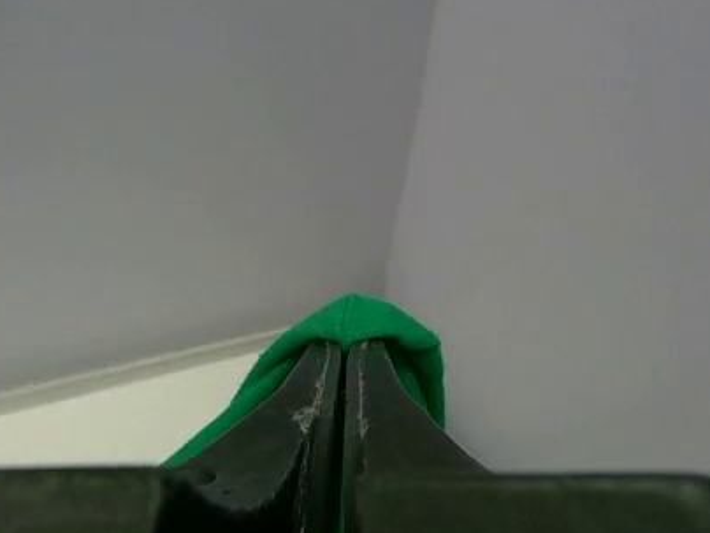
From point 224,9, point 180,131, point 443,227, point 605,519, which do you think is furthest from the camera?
point 443,227

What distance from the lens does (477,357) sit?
83.2 centimetres

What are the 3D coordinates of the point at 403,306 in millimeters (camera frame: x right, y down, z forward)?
(69, 57, 994)

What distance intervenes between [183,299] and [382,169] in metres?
0.29

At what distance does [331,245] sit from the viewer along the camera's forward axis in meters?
0.91

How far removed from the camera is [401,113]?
0.81 metres

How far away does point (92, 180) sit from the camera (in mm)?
714

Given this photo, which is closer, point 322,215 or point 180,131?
point 180,131

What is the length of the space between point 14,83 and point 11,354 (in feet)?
1.14

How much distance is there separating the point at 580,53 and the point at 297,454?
1.831 ft

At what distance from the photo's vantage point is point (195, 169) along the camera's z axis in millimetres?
754

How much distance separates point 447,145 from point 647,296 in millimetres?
319

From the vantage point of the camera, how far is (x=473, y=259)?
0.80 metres

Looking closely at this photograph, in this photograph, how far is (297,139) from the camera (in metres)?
0.78

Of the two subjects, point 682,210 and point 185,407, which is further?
point 185,407

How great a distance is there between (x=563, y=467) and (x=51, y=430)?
0.58 metres

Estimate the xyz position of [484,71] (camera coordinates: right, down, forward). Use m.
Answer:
(0.132, -0.199, 0.700)

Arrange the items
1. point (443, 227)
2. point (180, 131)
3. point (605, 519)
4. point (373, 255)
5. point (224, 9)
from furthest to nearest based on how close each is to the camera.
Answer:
point (373, 255), point (443, 227), point (180, 131), point (224, 9), point (605, 519)

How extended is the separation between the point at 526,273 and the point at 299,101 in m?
0.30

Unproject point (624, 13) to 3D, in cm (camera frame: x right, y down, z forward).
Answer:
(20.4, -19.1, 51.3)

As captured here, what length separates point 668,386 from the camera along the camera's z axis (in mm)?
558

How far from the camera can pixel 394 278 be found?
39.57 inches
